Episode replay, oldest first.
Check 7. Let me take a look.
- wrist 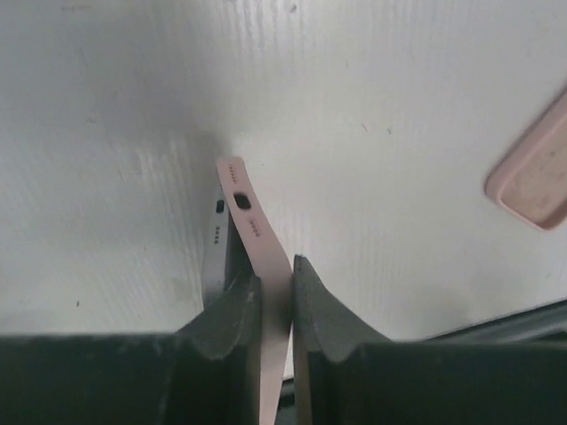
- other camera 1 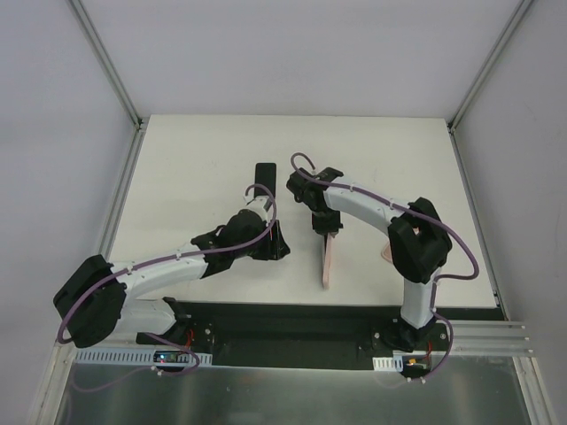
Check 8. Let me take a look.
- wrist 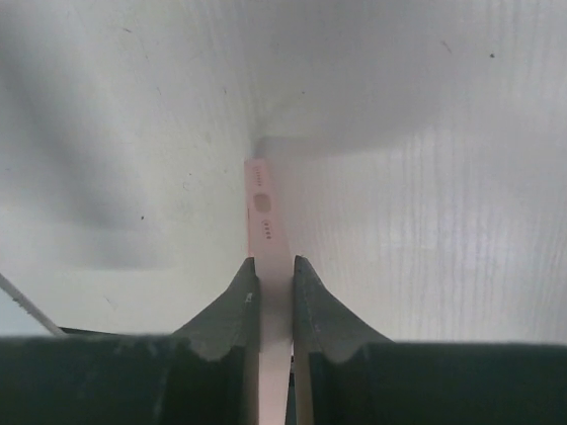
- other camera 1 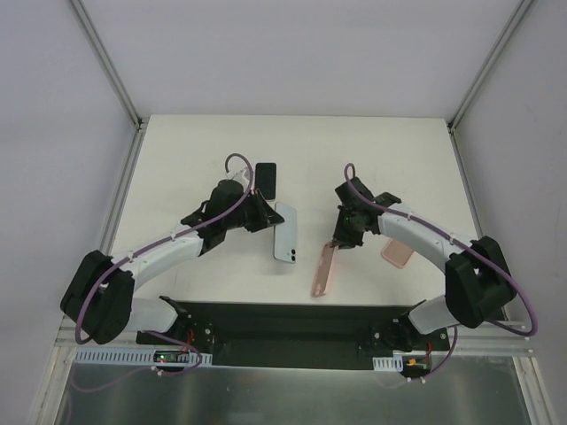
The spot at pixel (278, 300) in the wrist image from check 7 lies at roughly 11.6 centimetres from the camera.
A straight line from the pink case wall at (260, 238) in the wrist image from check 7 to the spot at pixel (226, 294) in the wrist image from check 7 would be 2.8 centimetres long.
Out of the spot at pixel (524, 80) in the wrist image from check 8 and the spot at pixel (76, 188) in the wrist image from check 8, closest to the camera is the spot at pixel (524, 80) in the wrist image from check 8.
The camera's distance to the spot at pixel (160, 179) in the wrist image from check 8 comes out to 21.7 centimetres.
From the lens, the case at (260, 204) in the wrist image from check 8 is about 14.2 centimetres away.
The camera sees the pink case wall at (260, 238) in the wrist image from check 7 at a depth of 12.6 centimetres.
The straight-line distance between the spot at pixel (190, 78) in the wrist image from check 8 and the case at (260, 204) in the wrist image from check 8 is 7.4 centimetres.
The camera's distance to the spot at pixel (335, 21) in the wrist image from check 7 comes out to 17.3 centimetres.
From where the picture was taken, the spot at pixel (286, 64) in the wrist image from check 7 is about 17.8 centimetres away.
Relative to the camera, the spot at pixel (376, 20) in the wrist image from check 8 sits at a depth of 14.4 centimetres.
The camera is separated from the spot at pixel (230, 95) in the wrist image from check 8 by 17.7 centimetres.
